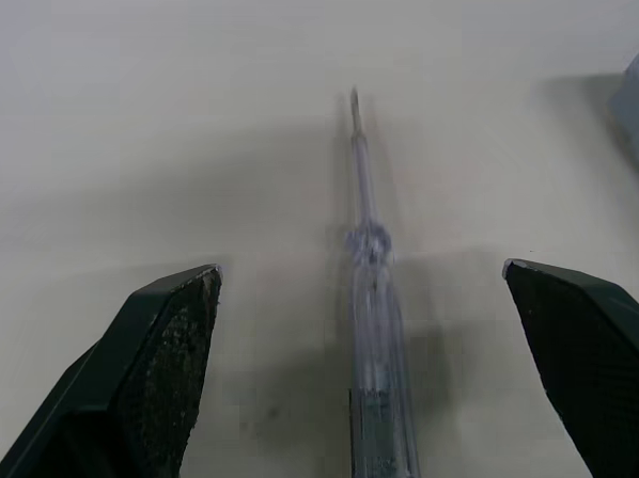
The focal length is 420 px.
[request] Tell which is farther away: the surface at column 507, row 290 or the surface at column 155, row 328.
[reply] surface at column 507, row 290
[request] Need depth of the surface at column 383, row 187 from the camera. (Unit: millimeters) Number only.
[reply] 133
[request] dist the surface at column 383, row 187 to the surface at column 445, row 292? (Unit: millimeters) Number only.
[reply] 38
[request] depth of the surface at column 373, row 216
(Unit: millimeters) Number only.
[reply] 125
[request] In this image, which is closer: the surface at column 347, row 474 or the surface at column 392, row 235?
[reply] surface at column 347, row 474
